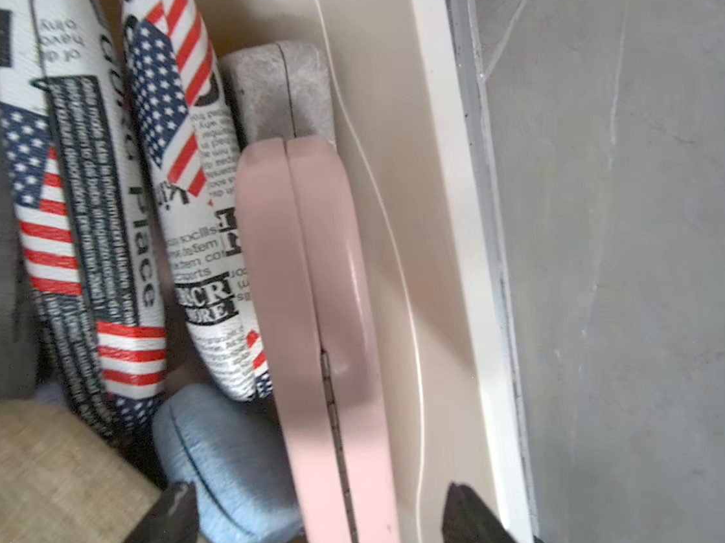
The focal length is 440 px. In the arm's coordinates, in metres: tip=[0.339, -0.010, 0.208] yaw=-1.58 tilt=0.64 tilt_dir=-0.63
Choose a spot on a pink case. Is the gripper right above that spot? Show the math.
Pink case: at (328, 370)
Where the gripper would land: (290, 455)
Offset right in the picture ≈ 0.009 m
Offset up in the picture ≈ 0.022 m
Picture right, in the arm's axes = (cos(yaw), sin(yaw)) = (cos(-1.58), sin(-1.58)) = (-0.009, -1.000)
Picture up, in the arm's axes = (-sin(yaw), cos(yaw)) = (1.000, -0.009)
Move = offset right × picture right + offset up × picture up = 0.009 × (-0.009, -1.000) + 0.022 × (1.000, -0.009) = (0.022, -0.009) m
New position = tip + move = (0.339, -0.010) + (0.022, -0.009) = (0.361, -0.019) m
Length of the move = √(0.022² + (-0.009)²) = 0.024 m
Lined up (within 0.02 m)? 0.024 ≥ 0.02, so no
